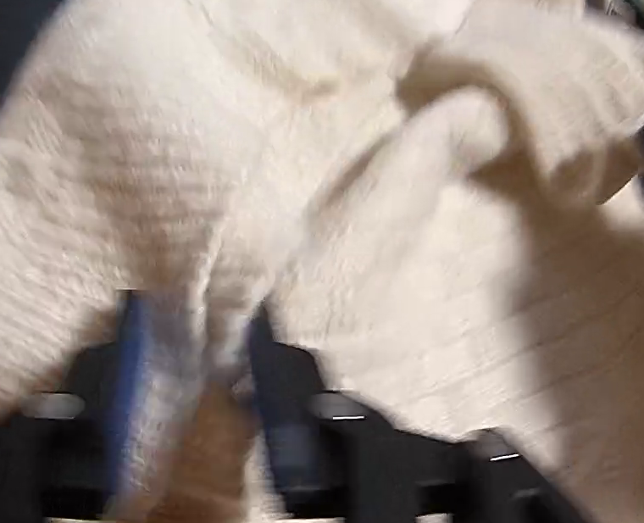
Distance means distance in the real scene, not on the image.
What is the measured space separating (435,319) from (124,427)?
133mm

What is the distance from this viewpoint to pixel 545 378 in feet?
0.629

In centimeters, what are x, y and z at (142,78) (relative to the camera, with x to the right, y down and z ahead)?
(-6.1, -6.3, 16.5)

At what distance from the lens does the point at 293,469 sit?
0.079 metres

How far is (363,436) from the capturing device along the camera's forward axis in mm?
82

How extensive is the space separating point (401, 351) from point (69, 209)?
121 millimetres

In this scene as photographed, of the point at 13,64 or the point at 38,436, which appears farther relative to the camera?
the point at 13,64

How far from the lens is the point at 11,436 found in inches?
2.74

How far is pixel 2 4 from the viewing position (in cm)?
20.6

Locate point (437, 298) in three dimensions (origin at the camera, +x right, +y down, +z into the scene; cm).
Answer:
(4.4, 1.5, 19.4)

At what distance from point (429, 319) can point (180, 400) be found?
93 millimetres

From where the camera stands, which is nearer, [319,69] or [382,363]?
[382,363]

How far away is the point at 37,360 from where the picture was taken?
0.435 ft

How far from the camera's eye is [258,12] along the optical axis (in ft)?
0.715

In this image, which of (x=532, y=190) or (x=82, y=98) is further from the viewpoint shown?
(x=532, y=190)

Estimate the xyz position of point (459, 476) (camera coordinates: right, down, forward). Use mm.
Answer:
(24, 36, 80)

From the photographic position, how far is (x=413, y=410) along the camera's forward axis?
17.5 centimetres

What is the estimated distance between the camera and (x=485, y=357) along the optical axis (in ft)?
0.625

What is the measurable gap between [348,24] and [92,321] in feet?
0.601

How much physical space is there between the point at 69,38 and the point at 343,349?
149 mm

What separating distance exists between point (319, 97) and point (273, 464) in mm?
163

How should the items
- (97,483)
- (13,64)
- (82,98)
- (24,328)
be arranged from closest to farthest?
(97,483) → (24,328) → (82,98) → (13,64)

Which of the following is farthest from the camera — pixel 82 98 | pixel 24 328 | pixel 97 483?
pixel 82 98
